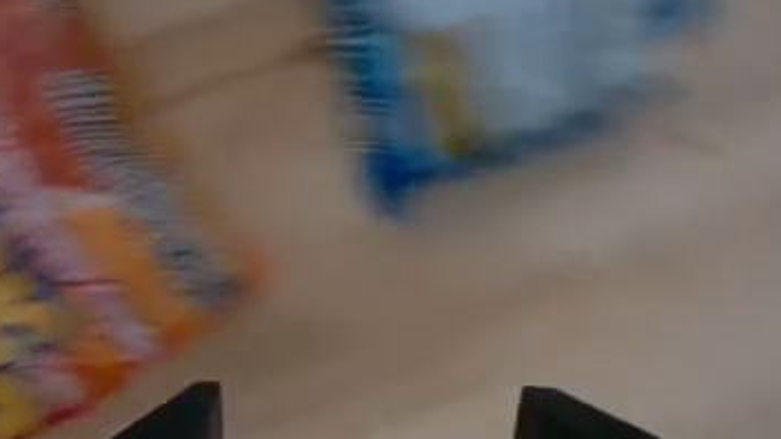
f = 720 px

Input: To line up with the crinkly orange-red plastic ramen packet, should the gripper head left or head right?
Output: Left.
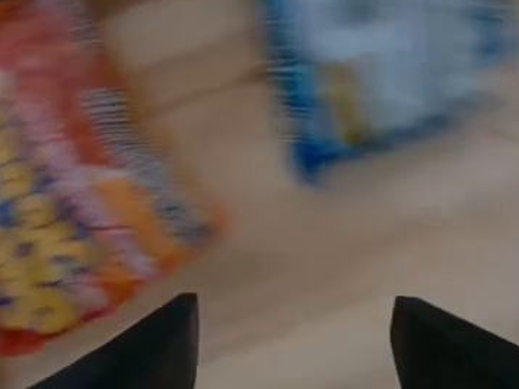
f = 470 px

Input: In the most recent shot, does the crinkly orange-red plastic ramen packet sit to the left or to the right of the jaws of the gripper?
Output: Left.
